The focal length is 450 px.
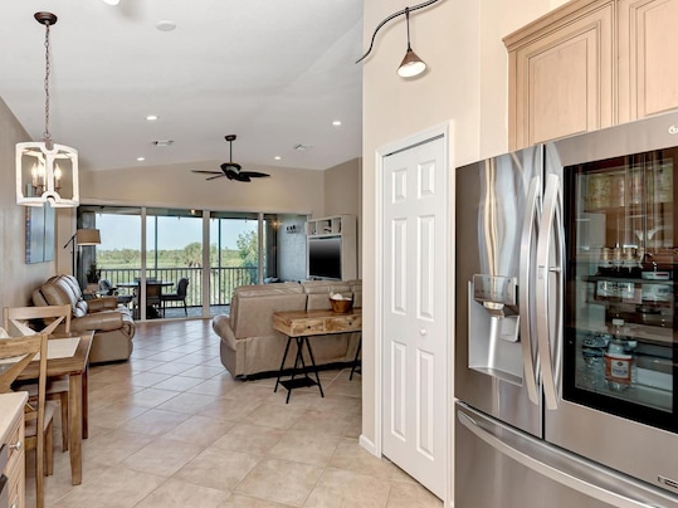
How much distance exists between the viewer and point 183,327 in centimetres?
770

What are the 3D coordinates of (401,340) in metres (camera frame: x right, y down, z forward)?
(0.38, 0.53, 2.77)

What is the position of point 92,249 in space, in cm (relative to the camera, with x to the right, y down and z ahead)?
(-437, -8, 772)

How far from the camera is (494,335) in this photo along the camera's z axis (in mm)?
1985

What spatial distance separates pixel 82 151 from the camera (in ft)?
21.1

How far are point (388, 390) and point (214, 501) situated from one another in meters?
1.20

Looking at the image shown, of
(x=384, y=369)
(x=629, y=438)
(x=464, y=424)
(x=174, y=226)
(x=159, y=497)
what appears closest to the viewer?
(x=629, y=438)

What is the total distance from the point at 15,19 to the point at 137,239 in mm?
5702

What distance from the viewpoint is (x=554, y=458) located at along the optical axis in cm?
161

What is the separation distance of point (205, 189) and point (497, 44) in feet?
23.6

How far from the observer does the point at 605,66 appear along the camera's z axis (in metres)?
1.65

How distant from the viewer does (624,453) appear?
1397 millimetres

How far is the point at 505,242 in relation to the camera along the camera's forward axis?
1828 millimetres

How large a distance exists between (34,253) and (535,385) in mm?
5716

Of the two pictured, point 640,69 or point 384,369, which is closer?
point 640,69

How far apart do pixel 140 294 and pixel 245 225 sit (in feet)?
7.95

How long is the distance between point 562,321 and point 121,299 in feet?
25.0

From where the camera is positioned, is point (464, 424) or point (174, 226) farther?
point (174, 226)

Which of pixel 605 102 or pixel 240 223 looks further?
pixel 240 223

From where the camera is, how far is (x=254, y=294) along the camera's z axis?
447 centimetres

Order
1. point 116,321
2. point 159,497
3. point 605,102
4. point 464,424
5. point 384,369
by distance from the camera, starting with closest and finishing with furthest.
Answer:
point 605,102
point 464,424
point 159,497
point 384,369
point 116,321

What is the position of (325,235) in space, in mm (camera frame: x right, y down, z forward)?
(-277, -349, 8605)

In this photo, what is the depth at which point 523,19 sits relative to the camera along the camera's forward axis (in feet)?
6.76
